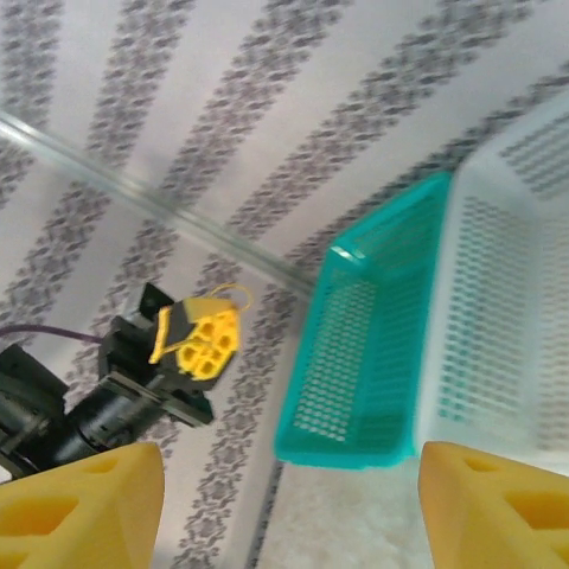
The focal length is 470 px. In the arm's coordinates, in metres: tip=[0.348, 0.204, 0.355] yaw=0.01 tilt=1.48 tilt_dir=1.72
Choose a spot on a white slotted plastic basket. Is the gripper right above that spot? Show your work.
White slotted plastic basket: pixel (544, 368)
Spot straight below the gripper: right of the image
Offset right in the image ≈ -0.057 m
Offset up in the image ≈ 0.255 m
Image right, in the arm's axes = (cos(yaw), sin(yaw)) = (cos(0.01), sin(0.01)) = (1.000, 0.010)
Image up, in the arm's axes = (-sin(yaw), cos(yaw)) = (-0.010, 1.000)
Move = offset right × image right + offset up × image up = -0.057 × (1.000, 0.010) + 0.255 × (-0.010, 1.000) = (-0.060, 0.254) m
New position = tip + move = (0.348, 0.204) + (-0.060, 0.254) = (0.288, 0.458) m
Length of the move = √((-0.060)² + 0.254²) = 0.261 m
Lined up (within 0.02 m)? 0.261 ≥ 0.02, so no
